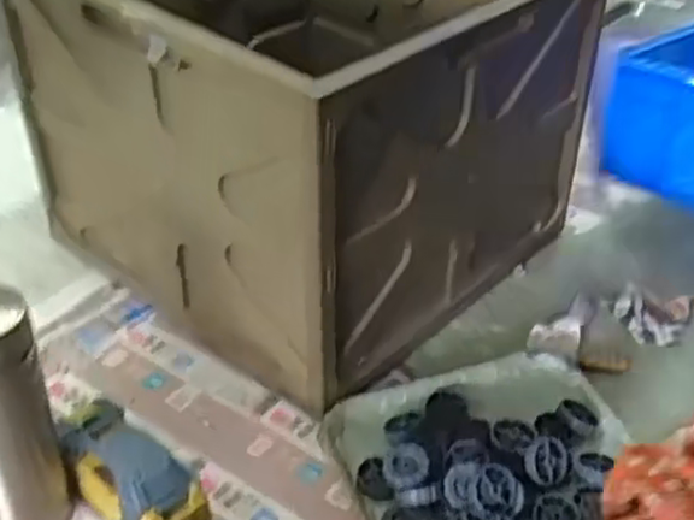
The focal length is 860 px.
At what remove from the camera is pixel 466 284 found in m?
0.881

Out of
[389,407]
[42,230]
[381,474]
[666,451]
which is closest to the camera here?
[666,451]

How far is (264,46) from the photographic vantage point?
1.080 meters

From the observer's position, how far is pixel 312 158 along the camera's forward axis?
62.1 cm

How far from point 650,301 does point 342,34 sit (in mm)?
483

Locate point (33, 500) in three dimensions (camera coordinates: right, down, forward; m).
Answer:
(-0.237, 0.183, 0.672)

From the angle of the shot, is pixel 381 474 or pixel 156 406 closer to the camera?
pixel 381 474

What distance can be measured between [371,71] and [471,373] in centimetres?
32.1

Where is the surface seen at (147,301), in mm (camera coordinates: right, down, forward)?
(-202, 43, 901)

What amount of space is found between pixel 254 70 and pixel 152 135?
190mm

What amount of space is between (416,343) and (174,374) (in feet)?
0.784

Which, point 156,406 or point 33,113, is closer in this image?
point 156,406

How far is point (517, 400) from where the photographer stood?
2.650 feet

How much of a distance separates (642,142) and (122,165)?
520 mm

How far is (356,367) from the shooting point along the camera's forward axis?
30.76 inches

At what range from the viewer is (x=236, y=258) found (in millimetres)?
762

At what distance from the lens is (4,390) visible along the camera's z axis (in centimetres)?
61.0

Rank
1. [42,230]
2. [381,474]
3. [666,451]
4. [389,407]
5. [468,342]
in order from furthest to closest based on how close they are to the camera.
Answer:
1. [42,230]
2. [468,342]
3. [389,407]
4. [381,474]
5. [666,451]

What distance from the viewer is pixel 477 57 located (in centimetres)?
71.7

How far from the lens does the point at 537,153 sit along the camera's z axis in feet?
2.899

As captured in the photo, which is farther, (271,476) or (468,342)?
(468,342)

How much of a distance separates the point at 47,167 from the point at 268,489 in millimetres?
427

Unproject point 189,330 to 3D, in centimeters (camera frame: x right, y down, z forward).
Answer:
(-15.4, 7.0, 86.6)
